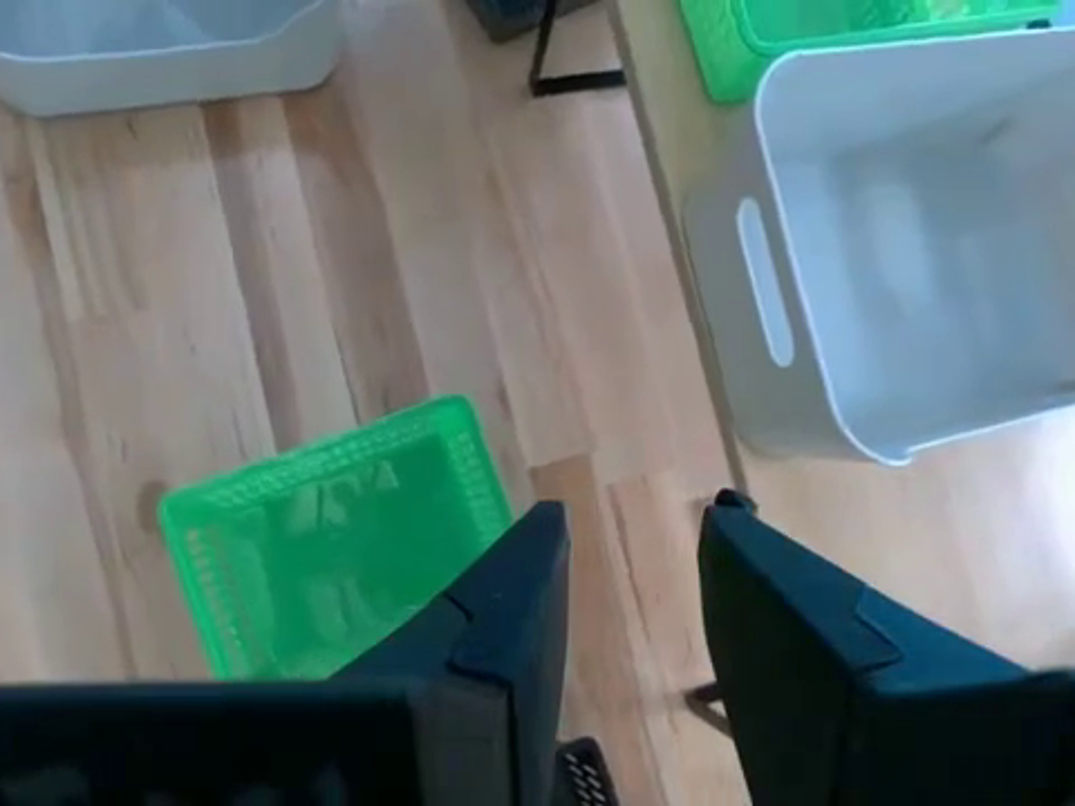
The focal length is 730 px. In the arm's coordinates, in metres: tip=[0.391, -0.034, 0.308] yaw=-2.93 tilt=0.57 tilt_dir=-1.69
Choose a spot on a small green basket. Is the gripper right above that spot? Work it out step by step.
Small green basket: pixel (328, 536)
Where the gripper would land: (471, 536)
Error right in the picture ≈ -0.079 m
Error up in the picture ≈ 0.000 m
Picture right, in the arm's axes = (cos(yaw), sin(yaw)) = (cos(-2.93), sin(-2.93)) = (-0.978, -0.210)
Picture up, in the arm's axes = (-sin(yaw), cos(yaw)) = (0.210, -0.978)
Move = error right * picture right + error up * picture up = -0.079 * (-0.978, -0.210) + 0.000 * (0.210, -0.978) = (0.077, 0.017) m
New position = tip + move = (0.391, -0.034) + (0.077, 0.017) = (0.468, -0.017) m
Length of the move = sqrt(0.077^2 + 0.017^2) = 0.079 m
Lined up (within 0.02 m)? 0.079 >= 0.02, so no
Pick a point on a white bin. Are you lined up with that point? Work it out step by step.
White bin: pixel (941, 294)
Where the gripper would land: (471, 536)
Error right in the picture ≈ 0.202 m
Error up in the picture ≈ 0.109 m
Picture right, in the arm's axes = (cos(yaw), sin(yaw)) = (cos(-2.93), sin(-2.93)) = (-0.978, -0.210)
Picture up, in the arm's axes = (-sin(yaw), cos(yaw)) = (0.210, -0.978)
Move = error right * picture right + error up * picture up = 0.202 * (-0.978, -0.210) + 0.109 * (0.210, -0.978) = (-0.175, -0.149) m
New position = tip + move = (0.391, -0.034) + (-0.175, -0.149) = (0.216, -0.183) m
Length of the move = sqrt((-0.175)^2 + (-0.149)^2) = 0.230 m
Lined up (within 0.02 m)? 0.230 >= 0.02, so no
